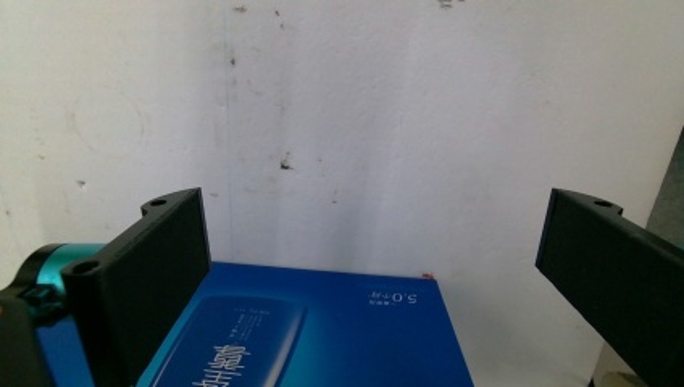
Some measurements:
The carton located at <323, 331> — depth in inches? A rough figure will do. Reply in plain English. The z-distance from the camera to the carton located at <323, 331> is 8 inches.
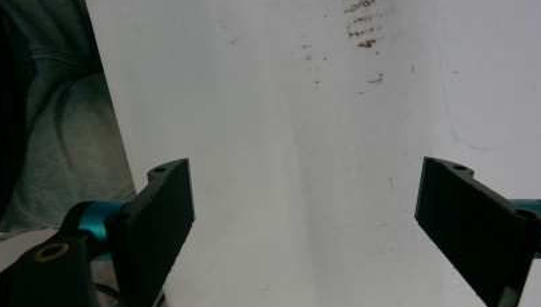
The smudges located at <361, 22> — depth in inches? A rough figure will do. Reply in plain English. The z-distance from the camera to the smudges located at <361, 22> is 10 inches.
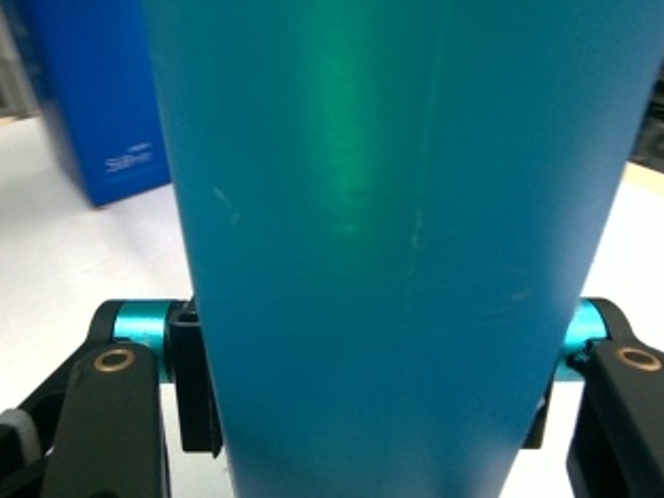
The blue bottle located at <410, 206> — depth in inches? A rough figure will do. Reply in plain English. The z-distance from the camera to the blue bottle located at <410, 206> is 2 inches.
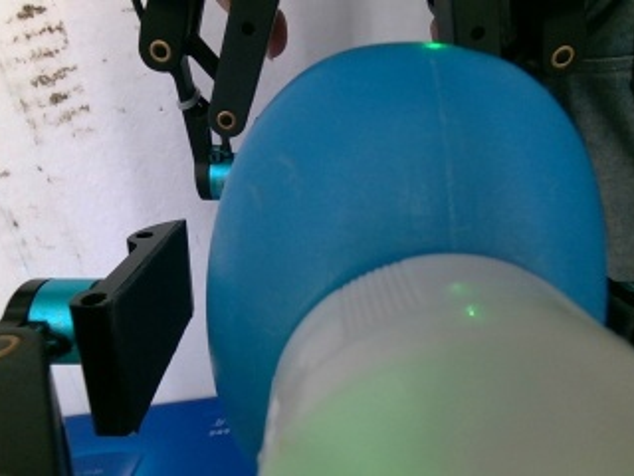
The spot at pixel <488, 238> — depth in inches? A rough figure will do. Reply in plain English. The z-distance from the camera to the spot at pixel <488, 238> is 3 inches.
